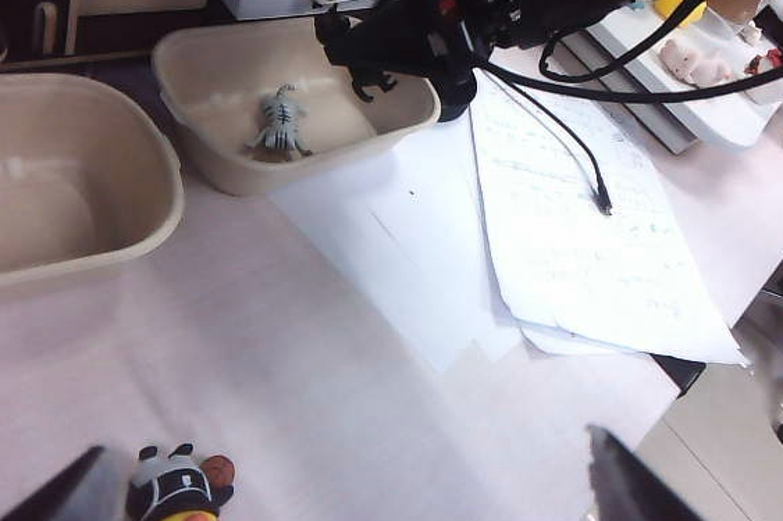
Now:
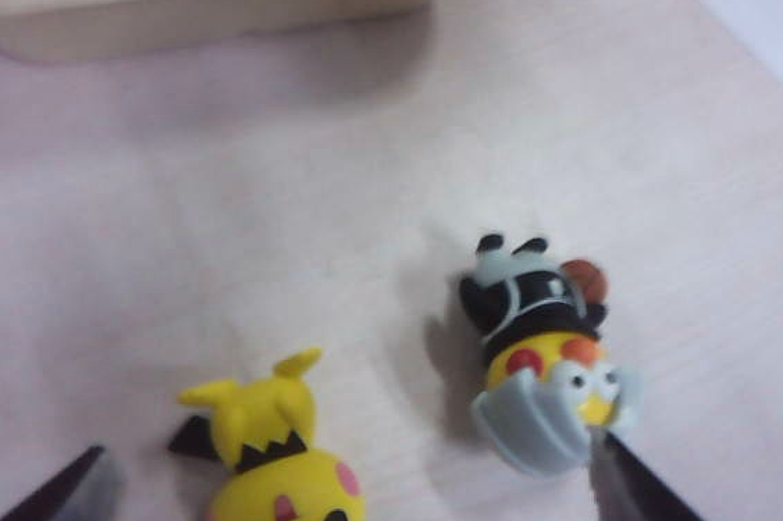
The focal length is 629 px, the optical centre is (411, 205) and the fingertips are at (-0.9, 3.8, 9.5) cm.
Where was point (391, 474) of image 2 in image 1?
out of view
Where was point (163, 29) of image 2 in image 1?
out of view
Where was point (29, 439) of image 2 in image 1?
out of view
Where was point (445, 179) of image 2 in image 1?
[122, 406]
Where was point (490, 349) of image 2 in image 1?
out of view
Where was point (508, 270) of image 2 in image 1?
[159, 471]
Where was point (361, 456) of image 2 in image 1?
out of view
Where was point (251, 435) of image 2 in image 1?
out of view
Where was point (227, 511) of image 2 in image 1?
out of view
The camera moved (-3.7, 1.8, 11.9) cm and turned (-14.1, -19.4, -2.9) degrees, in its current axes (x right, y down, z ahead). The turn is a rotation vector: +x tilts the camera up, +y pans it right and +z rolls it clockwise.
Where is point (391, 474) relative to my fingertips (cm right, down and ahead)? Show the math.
Same point in image 1: out of view, so can't triangulate
Depth by eye: about 16.1 cm
Right of the camera = (x - centre x) * depth / focal length = (391 - 411) * 16.1 / 629 = -0.5 cm
Down from the camera = (y - centre y) * depth / focal length = (474 - 205) * 16.1 / 629 = 6.9 cm
Offset = (right, down, depth) - fingertips = (-0.5, 6.9, 16.1) - (-0.9, 3.8, 9.5) = (0.4, 3.1, 6.6) cm
Between the fingers? no
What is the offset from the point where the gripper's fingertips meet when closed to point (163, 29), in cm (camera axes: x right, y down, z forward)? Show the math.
Same point in image 1: out of view, so can't triangulate
Depth by eye: about 17.7 cm
Right of the camera = (x - centre x) * depth / focal length = (163 - 411) * 17.7 / 629 = -7.0 cm
Down from the camera = (y - centre y) * depth / focal length = (29 - 205) * 17.7 / 629 = -5.0 cm
Offset = (right, down, depth) - fingertips = (-7.0, -5.0, 17.7) - (-0.9, 3.8, 9.5) = (-6.1, -8.8, 8.2) cm
Between the fingers? no
